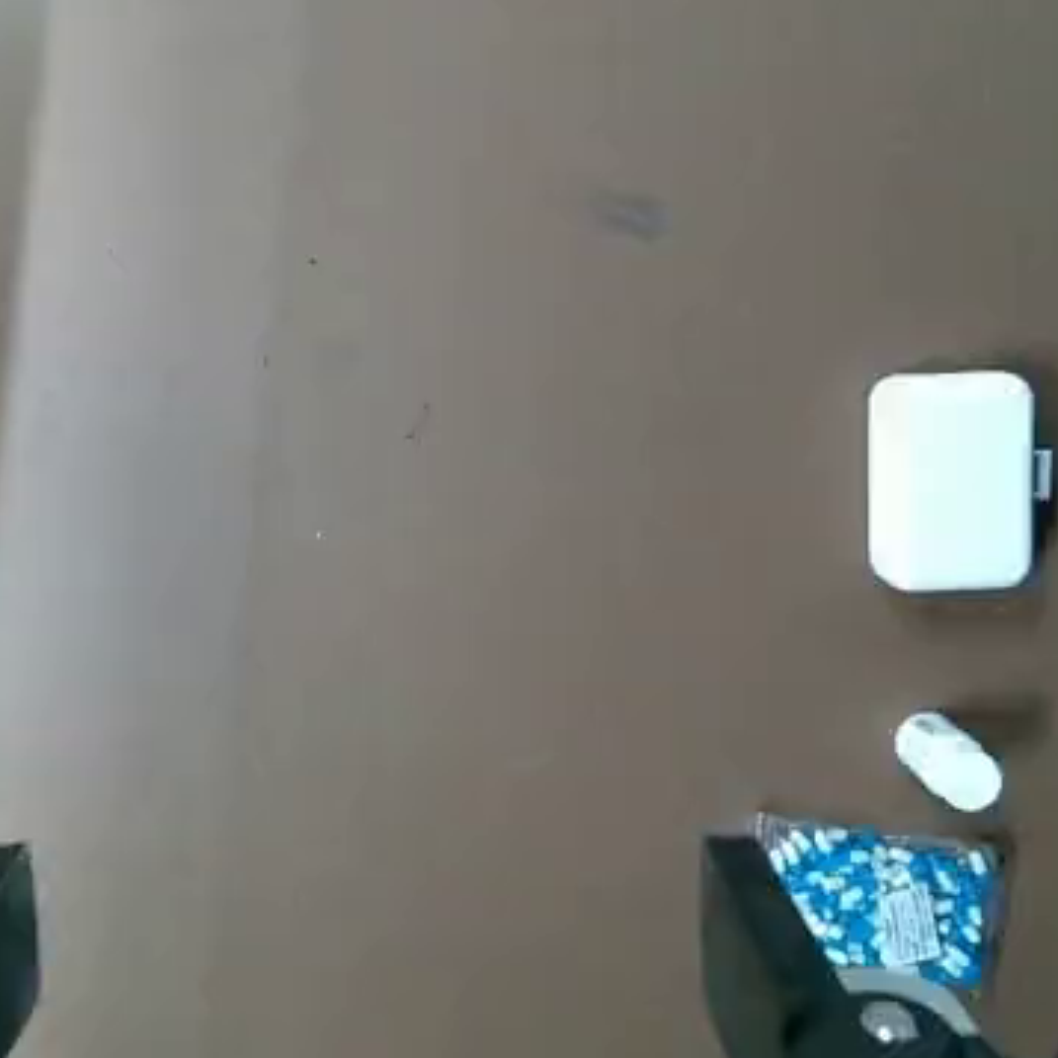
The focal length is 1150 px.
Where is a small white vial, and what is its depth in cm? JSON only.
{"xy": [946, 757], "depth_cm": 57.0}
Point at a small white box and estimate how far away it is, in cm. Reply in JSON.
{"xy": [952, 437], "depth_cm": 55.7}
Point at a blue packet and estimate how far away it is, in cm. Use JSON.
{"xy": [887, 902], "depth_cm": 61.0}
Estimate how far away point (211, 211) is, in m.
0.582
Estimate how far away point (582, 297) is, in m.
0.586
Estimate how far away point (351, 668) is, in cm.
60.7
